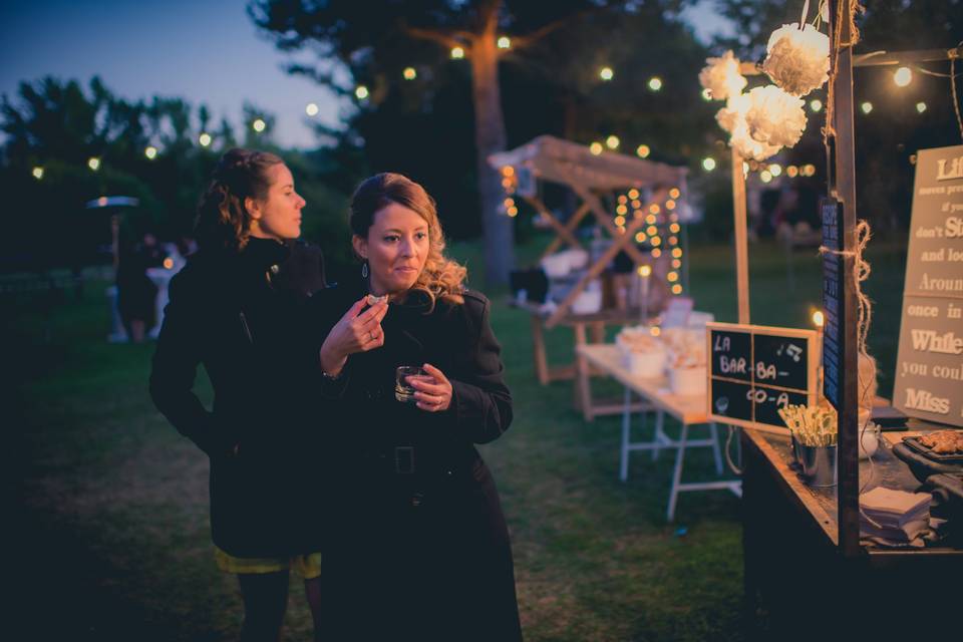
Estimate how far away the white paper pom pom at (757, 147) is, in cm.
262.5
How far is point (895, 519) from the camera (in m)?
1.973
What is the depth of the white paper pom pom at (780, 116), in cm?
238.7
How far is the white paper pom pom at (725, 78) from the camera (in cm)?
291.6
